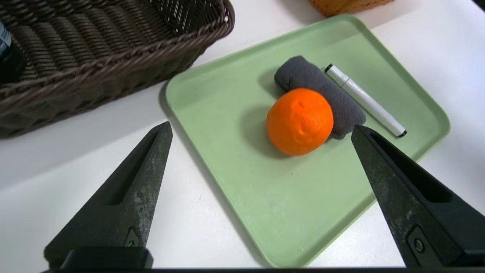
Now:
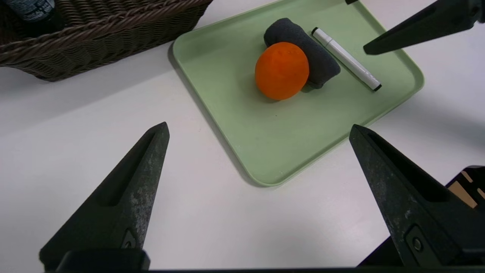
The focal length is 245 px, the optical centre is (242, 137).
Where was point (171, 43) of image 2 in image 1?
[164, 84]
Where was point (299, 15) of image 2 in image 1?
[310, 49]
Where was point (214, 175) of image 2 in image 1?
[219, 259]
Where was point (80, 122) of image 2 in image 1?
[43, 193]
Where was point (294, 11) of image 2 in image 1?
[305, 45]
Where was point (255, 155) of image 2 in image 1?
[269, 228]
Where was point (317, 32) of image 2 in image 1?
[332, 69]
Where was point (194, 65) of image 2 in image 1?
[191, 112]
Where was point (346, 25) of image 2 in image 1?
[360, 61]
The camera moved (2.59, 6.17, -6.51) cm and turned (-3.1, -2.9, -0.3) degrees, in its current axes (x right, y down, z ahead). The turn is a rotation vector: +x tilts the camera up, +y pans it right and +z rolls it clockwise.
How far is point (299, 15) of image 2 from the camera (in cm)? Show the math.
Same point in image 1: (310, 49)
Lens distortion: small
Without the rotation = (310, 49) rotated by (3.1, 2.9, 0.3) degrees = (326, 33)
Parallax in x = 326 - 299 = 27 px
Pixels from centre = 326 - 242 = 84 px
Depth = (focal length * move right - pixels from centre * move ahead) / parallax = (245 * 2.59 - 84 * (-6.51)) / 27 = (634.55 - (-546.84)) / 27 = 1181.39 / 27 = 43.8 cm
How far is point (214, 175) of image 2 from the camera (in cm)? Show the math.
Same point in image 1: (219, 259)
Lens distortion: small
Without the rotation = (219, 259) rotated by (3.1, 2.9, 0.3) degrees = (231, 242)
Parallax in y = 242 - 175 = 67 px
Pixels from centre = 242 - 137 = 105 px
Depth = (focal length * move down - pixels from centre * move ahead) / parallax = (245 * 6.17 - 105 * (-6.51)) / 67 = (1511.65 - (-683.55)) / 67 = 2195.2 / 67 = 32.8 cm
